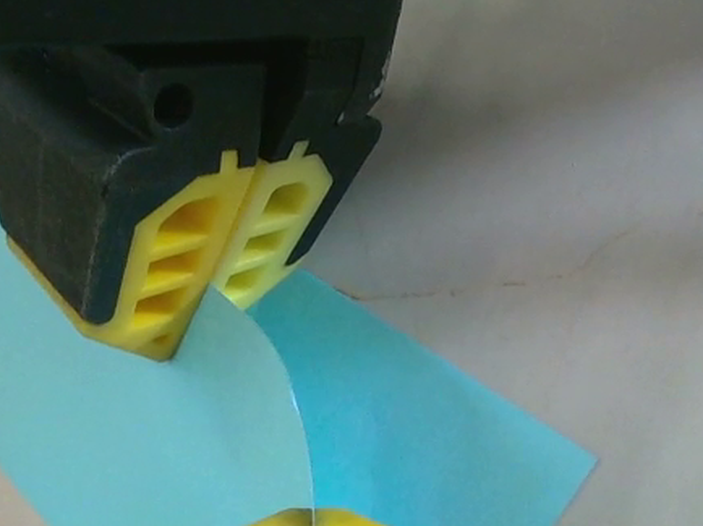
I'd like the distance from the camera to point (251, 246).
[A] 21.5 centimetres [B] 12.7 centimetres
[B]
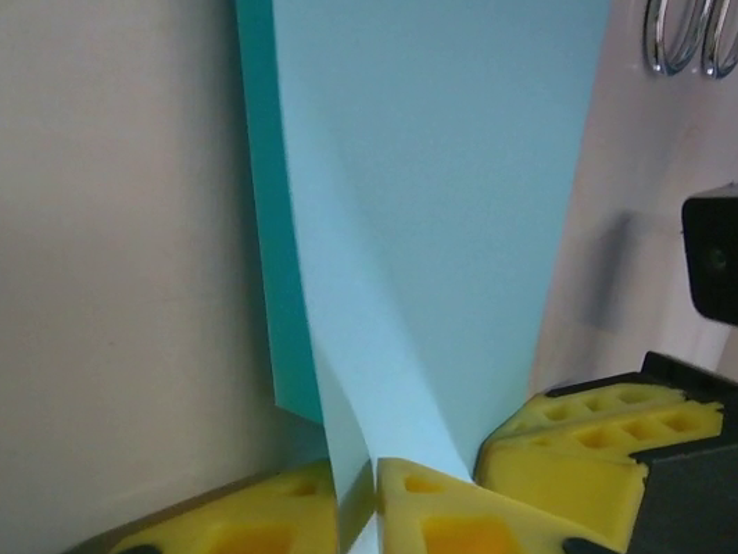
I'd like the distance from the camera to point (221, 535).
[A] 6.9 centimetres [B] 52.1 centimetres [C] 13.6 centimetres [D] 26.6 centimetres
[A]
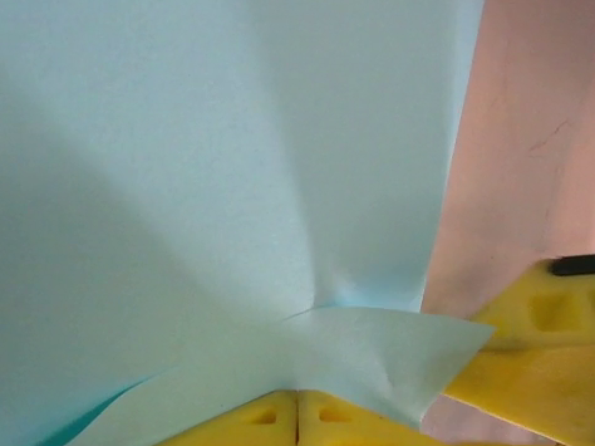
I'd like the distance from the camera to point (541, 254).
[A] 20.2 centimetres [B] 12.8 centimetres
[A]
